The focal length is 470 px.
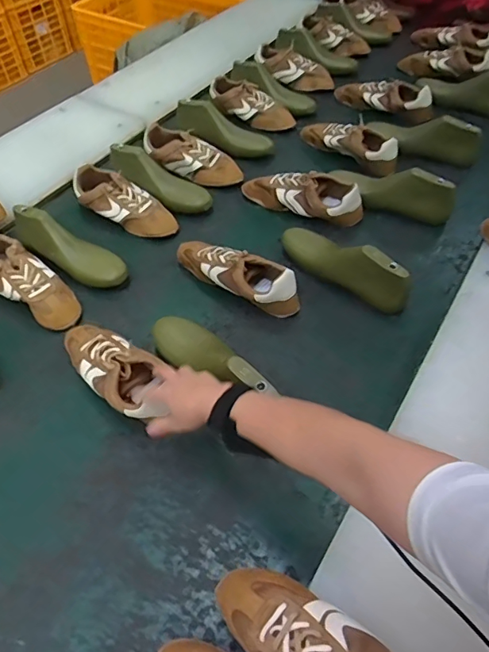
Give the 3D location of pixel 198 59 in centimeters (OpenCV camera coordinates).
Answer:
(-13.2, -76.2, 134.9)

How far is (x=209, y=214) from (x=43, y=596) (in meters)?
0.748

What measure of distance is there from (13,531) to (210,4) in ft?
6.926

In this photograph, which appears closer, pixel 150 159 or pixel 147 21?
pixel 150 159

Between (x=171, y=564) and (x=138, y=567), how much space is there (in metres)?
0.042

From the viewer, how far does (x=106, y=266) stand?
0.884 metres

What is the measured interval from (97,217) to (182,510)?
0.662 meters

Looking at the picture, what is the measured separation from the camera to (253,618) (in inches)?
19.30

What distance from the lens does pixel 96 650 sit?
1.788 ft

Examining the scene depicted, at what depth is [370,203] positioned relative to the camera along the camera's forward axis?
1.015 m

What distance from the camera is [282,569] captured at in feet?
1.959

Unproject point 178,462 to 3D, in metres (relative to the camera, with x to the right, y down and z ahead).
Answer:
(-0.097, 0.199, 0.691)

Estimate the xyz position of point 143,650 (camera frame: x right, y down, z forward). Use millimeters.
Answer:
(-117, 374, 544)

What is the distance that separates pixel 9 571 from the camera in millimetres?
591

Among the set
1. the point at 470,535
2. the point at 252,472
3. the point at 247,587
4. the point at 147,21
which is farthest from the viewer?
the point at 147,21

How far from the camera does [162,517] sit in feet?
2.089

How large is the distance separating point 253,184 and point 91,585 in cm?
80.0

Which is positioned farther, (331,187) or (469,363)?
(331,187)

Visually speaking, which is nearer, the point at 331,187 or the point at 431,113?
the point at 331,187

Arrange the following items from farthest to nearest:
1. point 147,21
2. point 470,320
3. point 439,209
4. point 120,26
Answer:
point 147,21, point 120,26, point 439,209, point 470,320

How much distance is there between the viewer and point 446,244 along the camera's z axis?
0.978 m

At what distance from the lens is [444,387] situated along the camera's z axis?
0.725 metres

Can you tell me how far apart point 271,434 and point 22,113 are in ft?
6.595
